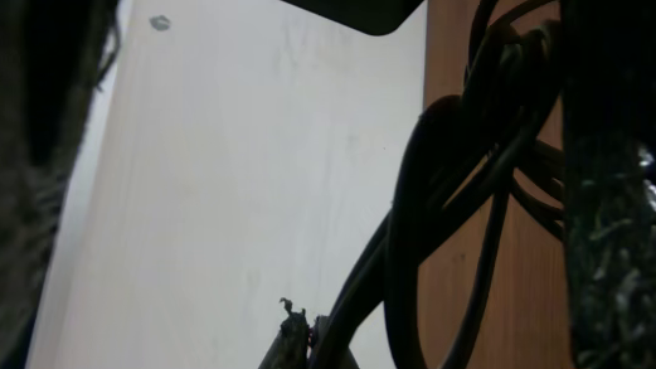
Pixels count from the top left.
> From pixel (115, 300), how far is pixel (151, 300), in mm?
31 mm
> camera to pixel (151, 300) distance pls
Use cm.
37.8 cm
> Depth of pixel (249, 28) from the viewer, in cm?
47.0 cm
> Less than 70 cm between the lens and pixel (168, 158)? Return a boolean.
True
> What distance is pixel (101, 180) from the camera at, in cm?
38.2 cm
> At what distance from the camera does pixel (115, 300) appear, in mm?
366 mm
